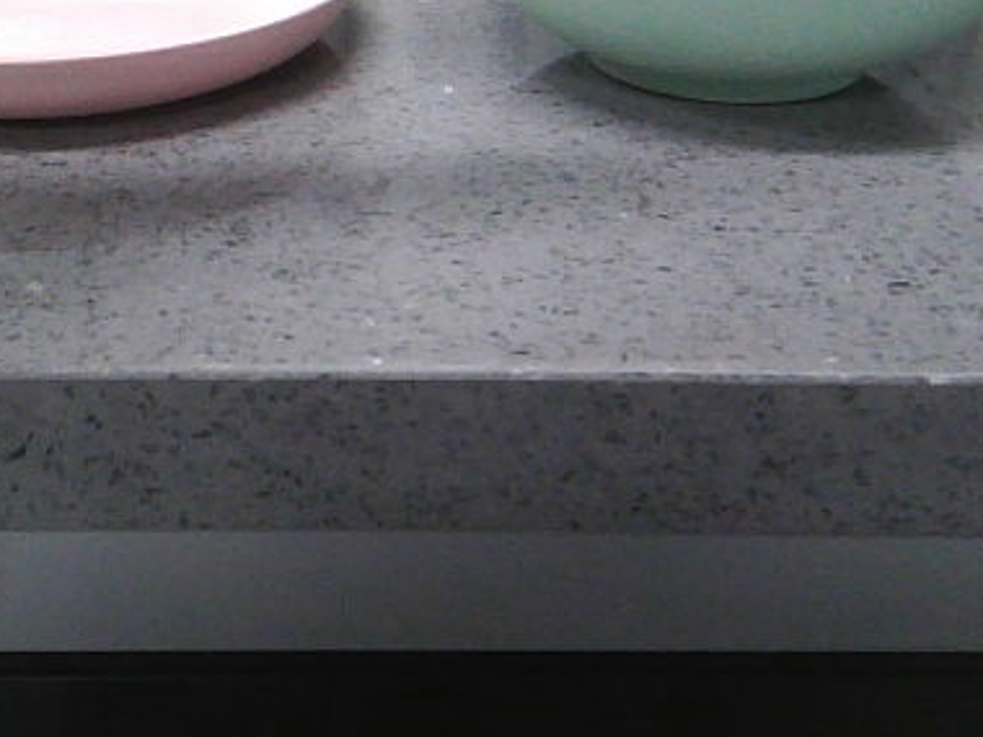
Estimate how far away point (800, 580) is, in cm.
29.5
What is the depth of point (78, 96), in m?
0.340
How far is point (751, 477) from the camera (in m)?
0.259
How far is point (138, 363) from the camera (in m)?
0.252
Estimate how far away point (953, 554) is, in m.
0.292
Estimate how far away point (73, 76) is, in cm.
33.4
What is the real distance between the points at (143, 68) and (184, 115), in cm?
3.1
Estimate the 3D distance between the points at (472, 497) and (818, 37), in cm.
15.4
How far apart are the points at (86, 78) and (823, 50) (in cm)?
19.3
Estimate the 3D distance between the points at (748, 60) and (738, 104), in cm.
3.7
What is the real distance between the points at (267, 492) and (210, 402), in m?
0.024
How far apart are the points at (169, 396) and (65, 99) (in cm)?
11.7
